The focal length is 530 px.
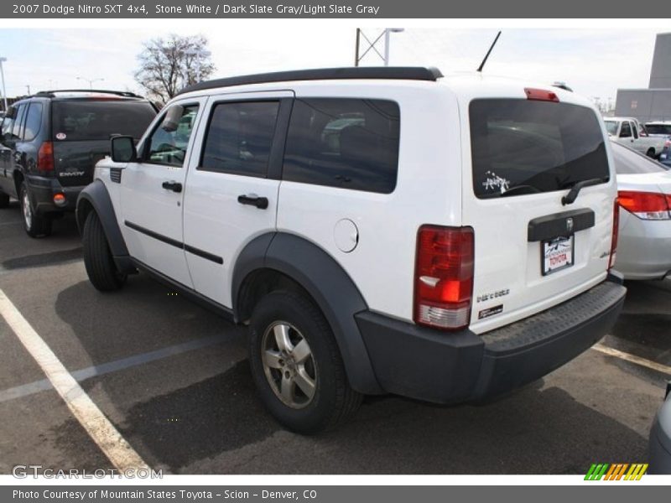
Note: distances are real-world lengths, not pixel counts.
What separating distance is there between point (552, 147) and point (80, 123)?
6.03 metres

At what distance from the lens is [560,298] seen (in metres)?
2.74

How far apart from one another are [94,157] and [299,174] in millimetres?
5003

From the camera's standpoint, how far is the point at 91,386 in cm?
336

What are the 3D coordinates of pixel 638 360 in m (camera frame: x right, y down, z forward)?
(2.20, 0.79, 3.82)

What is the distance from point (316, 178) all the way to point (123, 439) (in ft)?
5.64

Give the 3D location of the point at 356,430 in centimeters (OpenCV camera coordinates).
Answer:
(11, 100, 293)

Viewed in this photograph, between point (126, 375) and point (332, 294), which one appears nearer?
point (332, 294)

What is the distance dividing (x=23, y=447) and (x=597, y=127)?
3.62 meters

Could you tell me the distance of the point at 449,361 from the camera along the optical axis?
2166mm

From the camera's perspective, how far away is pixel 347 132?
2.52m

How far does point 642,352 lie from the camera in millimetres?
3965

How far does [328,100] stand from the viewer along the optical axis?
262 cm

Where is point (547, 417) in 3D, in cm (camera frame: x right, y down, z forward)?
(124, 97, 309)

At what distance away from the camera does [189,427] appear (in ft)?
9.61

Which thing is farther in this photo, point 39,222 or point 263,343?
point 39,222

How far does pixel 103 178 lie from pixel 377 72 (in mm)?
3180

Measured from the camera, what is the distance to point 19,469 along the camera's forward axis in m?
2.57

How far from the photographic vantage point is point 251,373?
3434 millimetres

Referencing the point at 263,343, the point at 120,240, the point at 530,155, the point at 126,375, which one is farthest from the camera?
the point at 120,240

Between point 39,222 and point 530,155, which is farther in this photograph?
point 39,222

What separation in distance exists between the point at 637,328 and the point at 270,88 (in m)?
3.60

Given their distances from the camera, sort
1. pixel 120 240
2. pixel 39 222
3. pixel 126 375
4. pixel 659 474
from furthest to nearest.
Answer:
pixel 39 222
pixel 120 240
pixel 126 375
pixel 659 474
